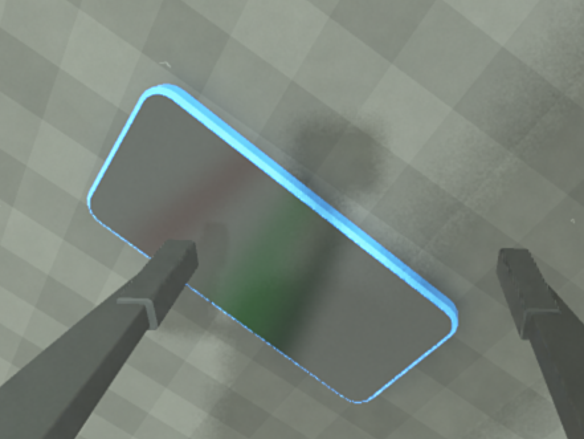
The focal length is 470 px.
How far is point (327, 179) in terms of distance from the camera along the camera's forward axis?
18.0 cm

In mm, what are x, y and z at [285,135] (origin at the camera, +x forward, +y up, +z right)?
(178, 32, -1)

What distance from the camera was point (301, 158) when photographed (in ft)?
0.590

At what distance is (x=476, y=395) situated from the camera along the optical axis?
206 mm

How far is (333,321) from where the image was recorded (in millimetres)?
202

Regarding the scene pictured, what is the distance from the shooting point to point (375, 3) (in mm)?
144

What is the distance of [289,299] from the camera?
0.667ft

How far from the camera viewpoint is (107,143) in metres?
0.206

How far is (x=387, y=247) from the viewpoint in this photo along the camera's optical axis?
186 mm
